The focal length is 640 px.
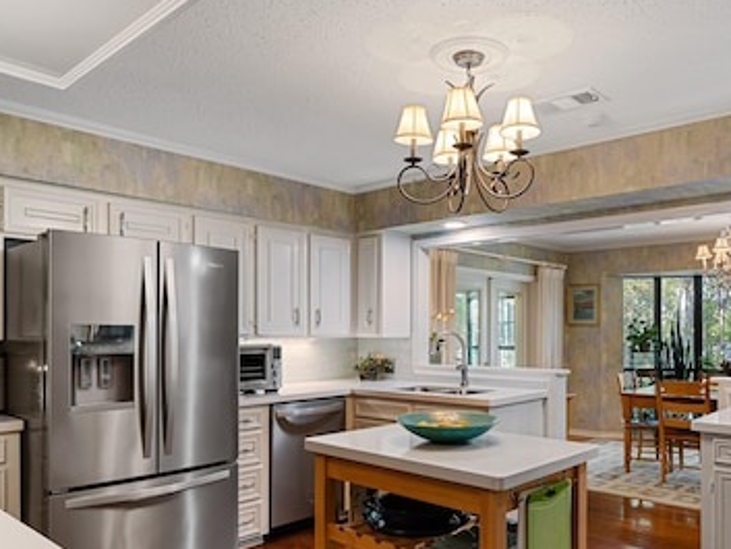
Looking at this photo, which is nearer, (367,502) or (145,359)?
(367,502)

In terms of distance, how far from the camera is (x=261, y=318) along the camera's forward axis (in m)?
4.51

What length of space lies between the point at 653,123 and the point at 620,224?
779mm

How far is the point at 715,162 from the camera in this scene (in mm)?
3033

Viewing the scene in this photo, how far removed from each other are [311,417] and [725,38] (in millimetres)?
3189

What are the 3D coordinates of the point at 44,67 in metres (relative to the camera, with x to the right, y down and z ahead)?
(-1.36, -0.88, 3.07)

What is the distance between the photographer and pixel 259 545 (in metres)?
3.94

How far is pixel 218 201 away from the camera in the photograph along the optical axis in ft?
14.3

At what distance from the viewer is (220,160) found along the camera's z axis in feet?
14.3

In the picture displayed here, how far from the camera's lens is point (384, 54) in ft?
8.71

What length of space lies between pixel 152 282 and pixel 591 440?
5.54 meters

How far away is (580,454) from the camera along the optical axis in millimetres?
2129

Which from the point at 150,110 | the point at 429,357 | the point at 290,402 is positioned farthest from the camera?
the point at 429,357

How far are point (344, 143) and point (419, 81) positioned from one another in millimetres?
1090

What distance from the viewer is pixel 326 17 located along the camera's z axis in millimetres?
2388

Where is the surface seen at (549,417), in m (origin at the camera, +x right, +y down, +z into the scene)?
(1.34, 1.04, 4.39)

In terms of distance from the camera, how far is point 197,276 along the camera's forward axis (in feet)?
11.4

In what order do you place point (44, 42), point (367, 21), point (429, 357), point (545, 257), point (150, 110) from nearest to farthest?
point (367, 21) < point (44, 42) < point (150, 110) < point (429, 357) < point (545, 257)

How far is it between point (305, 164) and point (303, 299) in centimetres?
97

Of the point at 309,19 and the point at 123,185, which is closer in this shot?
the point at 309,19

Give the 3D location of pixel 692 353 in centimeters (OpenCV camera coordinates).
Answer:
(375, 89, 678)

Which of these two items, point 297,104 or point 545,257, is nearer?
point 297,104

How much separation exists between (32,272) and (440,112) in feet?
6.82
